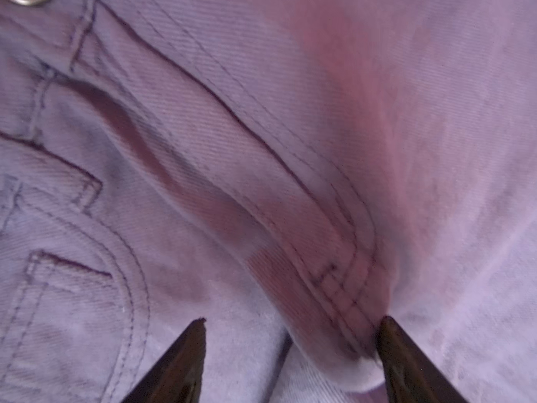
**Question:** Should the camera pan left to bring the stitched pocket near x=57, y=315 to the centre of the shot?
**Answer:** yes

**Question:** Suppose the right side of the image were blacked out. Would the stitched pocket near x=57, y=315 be hidden?
**Answer:** no

